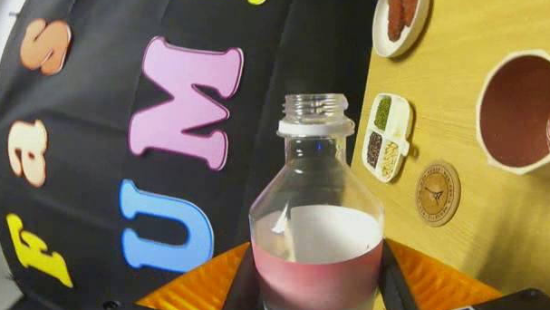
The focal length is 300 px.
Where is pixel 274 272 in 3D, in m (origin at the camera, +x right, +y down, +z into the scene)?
(-0.002, 0.058, 0.120)

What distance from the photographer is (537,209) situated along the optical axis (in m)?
0.19

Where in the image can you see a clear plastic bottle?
(316, 212)

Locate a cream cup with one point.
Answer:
(535, 114)

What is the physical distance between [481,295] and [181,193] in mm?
769

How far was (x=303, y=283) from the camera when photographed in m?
0.11

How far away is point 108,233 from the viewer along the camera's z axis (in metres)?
0.78

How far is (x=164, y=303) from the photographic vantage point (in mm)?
94

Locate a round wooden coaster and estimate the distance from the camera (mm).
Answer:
[437, 193], 354 mm

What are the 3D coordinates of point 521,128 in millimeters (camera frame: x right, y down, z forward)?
(177, -17, 161)

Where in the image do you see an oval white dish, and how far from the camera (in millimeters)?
[401, 12], 500 millimeters

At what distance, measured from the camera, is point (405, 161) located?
1.485 feet

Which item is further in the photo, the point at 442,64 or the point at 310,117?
the point at 442,64

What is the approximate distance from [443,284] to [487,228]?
0.23 m

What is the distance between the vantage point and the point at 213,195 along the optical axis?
30.56 inches

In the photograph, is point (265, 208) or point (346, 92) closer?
point (265, 208)

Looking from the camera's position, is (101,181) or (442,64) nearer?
(442,64)

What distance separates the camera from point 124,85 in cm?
74.9

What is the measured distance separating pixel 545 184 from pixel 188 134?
2.461 feet

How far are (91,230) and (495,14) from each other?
1.11 metres

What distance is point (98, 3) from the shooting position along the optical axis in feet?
2.39
